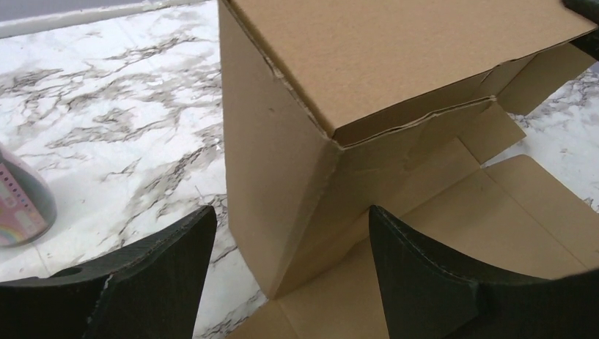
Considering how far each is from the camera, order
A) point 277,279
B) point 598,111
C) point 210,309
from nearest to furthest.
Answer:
point 277,279, point 210,309, point 598,111

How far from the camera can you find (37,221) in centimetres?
20.9

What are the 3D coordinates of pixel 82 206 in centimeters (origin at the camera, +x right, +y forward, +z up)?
(-16.2, 23.8, -2.8)

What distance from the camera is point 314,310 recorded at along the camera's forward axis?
0.718ft

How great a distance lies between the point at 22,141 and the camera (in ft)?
0.862

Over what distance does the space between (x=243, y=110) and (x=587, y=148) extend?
45.9 cm

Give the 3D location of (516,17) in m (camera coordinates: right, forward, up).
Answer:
(0.081, 0.115, 0.056)

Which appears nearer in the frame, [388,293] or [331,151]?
[331,151]

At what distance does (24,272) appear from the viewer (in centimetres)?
20.6

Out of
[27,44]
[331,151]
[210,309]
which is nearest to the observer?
[331,151]

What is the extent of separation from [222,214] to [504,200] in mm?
268

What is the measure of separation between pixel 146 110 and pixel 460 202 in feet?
1.021

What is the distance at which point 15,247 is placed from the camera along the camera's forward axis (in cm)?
21.4

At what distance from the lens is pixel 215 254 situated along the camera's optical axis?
0.761 ft

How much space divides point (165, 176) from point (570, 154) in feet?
1.463

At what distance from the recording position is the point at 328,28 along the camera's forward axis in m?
0.092

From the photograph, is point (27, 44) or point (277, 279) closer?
point (277, 279)

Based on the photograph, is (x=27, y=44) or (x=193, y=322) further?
(x=27, y=44)

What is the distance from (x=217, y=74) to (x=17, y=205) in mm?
217

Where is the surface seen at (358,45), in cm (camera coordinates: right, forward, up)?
(1.7, 9.1, 3.5)

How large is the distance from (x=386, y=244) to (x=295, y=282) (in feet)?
0.347

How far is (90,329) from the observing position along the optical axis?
2.47 inches

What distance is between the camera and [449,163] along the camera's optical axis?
1.060ft
